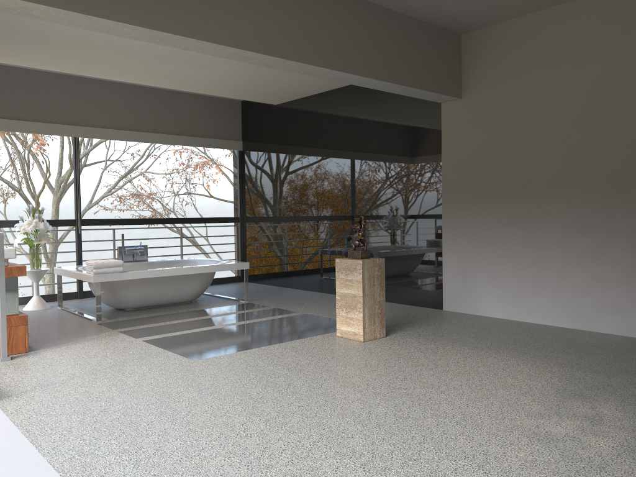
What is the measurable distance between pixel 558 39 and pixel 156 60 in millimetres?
4068

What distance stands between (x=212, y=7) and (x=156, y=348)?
8.86ft

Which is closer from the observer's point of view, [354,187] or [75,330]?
[75,330]

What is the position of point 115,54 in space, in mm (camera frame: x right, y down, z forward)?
(-2105, -1853, 5734)

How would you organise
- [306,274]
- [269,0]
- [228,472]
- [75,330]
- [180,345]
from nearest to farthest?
1. [228,472]
2. [269,0]
3. [180,345]
4. [75,330]
5. [306,274]

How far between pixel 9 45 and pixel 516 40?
4974mm

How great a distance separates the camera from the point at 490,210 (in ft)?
18.7

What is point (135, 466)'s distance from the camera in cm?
239

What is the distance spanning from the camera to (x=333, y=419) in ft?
9.54

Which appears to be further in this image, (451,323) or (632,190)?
(451,323)

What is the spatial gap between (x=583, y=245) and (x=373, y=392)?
279 centimetres

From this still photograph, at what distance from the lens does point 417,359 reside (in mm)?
4079

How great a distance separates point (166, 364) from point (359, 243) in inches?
74.3

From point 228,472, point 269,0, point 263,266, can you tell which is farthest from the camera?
point 263,266

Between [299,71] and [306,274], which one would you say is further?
[306,274]

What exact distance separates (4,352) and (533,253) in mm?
4707

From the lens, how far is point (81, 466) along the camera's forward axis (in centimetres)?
240

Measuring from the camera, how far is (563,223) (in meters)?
5.14

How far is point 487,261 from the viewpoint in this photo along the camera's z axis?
226 inches

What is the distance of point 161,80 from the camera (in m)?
6.81

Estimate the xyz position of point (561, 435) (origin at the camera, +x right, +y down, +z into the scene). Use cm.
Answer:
(118, 98, 266)

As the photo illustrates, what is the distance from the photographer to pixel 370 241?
7.00 metres

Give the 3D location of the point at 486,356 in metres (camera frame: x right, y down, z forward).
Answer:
(1.27, 0.93, 4.16)
